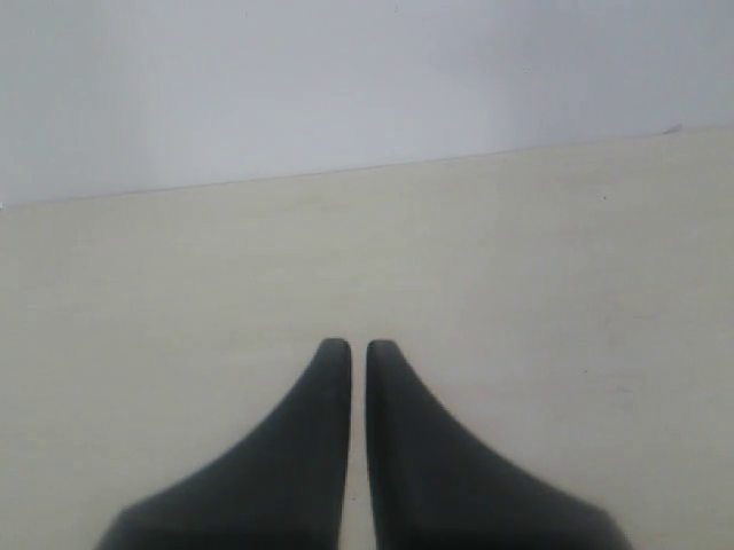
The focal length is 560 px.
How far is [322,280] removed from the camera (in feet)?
1.571

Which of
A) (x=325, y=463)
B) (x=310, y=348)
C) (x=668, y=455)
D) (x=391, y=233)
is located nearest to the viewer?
(x=325, y=463)

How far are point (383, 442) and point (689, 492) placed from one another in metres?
0.280

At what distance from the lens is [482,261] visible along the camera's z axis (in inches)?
18.76

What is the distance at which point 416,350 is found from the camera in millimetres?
392

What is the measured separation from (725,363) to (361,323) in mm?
237

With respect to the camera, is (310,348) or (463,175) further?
(463,175)

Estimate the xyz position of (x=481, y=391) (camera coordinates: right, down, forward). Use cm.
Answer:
(7.3, 8.9, 35.5)

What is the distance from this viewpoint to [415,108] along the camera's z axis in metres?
0.634

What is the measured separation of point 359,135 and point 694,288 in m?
0.372

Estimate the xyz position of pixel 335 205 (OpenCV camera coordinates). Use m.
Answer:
(-0.031, -0.046, 0.595)

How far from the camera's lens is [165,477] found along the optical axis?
1.070 feet

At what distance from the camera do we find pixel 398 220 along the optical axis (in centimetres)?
55.4

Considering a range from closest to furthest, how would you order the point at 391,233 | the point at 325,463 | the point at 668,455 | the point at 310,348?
the point at 325,463
the point at 668,455
the point at 310,348
the point at 391,233

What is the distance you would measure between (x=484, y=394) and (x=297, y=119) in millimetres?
392

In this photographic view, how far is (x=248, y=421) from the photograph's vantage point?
355 millimetres

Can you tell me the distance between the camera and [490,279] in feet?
1.492

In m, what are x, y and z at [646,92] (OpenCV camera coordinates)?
(0.318, -0.178, 0.644)

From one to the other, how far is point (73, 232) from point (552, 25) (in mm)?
551

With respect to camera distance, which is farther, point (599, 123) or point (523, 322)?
point (599, 123)

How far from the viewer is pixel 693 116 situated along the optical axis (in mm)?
665

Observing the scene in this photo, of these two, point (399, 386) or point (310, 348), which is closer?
point (399, 386)

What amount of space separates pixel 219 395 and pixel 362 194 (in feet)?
0.980
